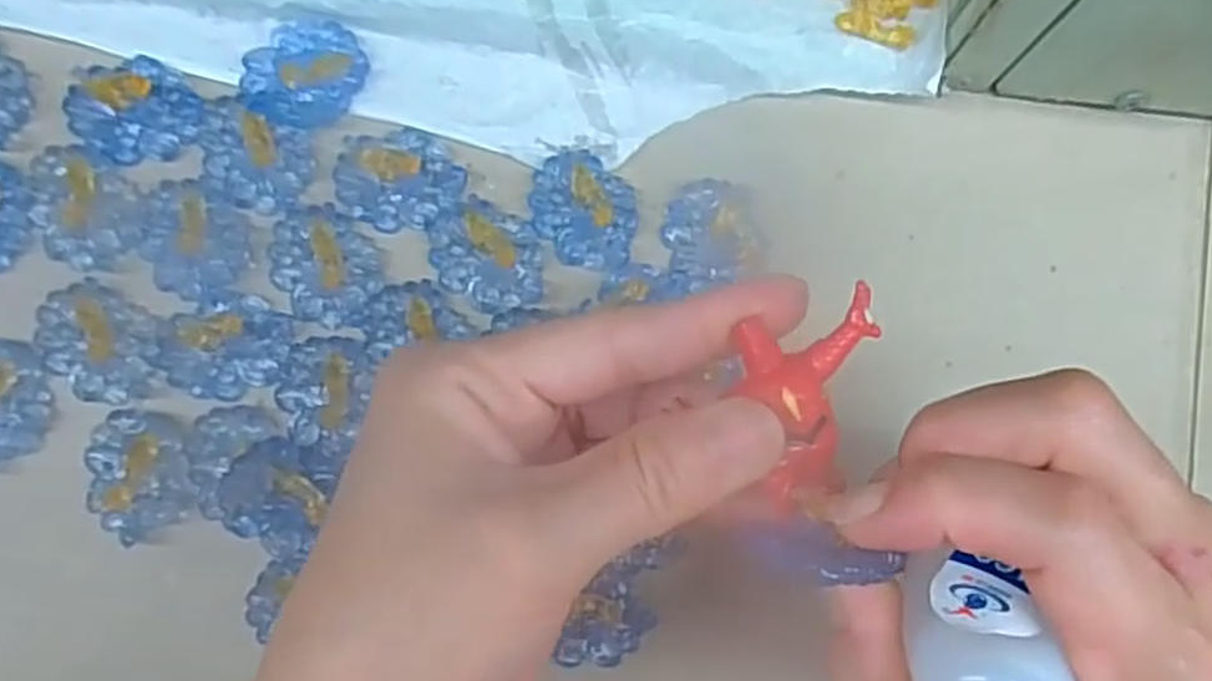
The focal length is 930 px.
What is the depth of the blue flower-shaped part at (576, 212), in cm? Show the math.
Edge pixels: (583, 150), (583, 268)
True size ≈ 3.7 cm
Size in pixels = 268 - 150 = 118 px
Distance from the camera = focal length · true size / size in pixels = 930 · 3.7 / 118 = 29.2 cm
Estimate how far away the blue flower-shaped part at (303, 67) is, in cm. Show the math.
Edge pixels: (241, 73), (368, 73)
True size ≈ 3.8 cm
Size in pixels = 368 - 241 = 127 px
Distance from the camera = focal length · true size / size in pixels = 930 · 3.8 / 127 = 27.8 cm
